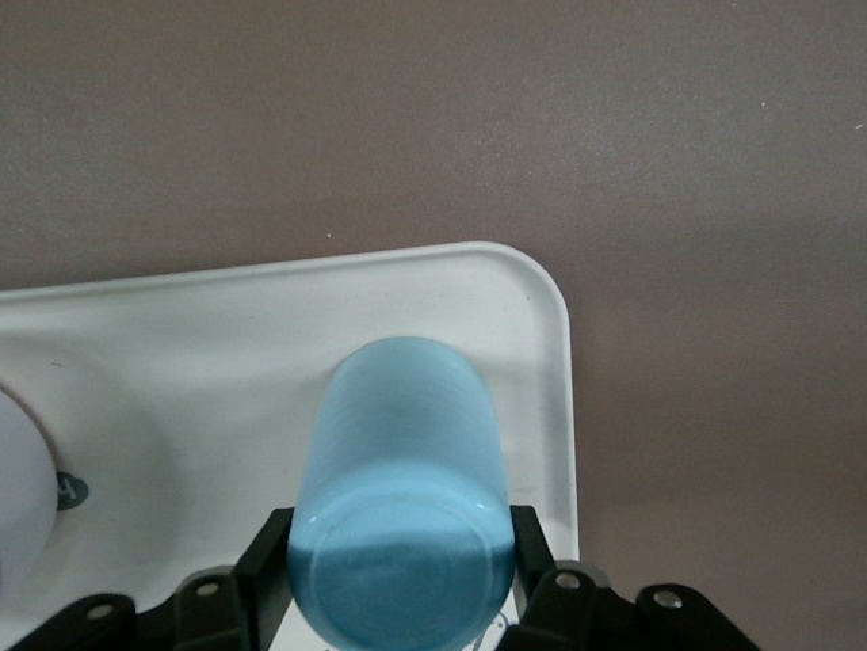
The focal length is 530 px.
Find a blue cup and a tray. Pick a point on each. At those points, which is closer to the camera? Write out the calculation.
Blue cup: pixel (401, 539), depth ≈ 12.4 cm
Tray: pixel (170, 387), depth ≈ 19.3 cm
Comparison: 12.4 < 19.3
Closer: blue cup
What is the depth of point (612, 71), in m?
0.184
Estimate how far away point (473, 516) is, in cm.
12.5
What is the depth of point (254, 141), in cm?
17.9
